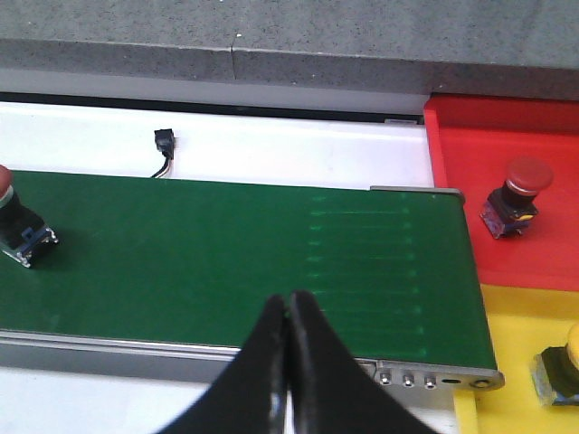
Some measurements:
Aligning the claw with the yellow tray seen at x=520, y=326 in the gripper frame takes 18.8 centimetres right and 15.2 centimetres down.
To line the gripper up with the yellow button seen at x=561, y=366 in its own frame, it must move 14.4 centimetres down.
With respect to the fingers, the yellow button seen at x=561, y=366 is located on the right.
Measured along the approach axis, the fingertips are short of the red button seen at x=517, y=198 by 27.1 centimetres.
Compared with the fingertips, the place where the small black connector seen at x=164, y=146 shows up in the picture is higher.
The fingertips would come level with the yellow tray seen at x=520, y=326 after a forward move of 21.6 centimetres.
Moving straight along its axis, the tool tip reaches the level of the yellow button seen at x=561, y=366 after 15.8 centimetres.
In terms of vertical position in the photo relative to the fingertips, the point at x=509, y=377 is further down.
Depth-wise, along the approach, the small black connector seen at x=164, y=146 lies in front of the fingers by 40.0 centimetres.
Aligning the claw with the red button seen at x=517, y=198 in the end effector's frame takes 19.6 centimetres right and 5.9 centimetres down.
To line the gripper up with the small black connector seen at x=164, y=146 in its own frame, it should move 14.5 centimetres left and 4.3 centimetres down.
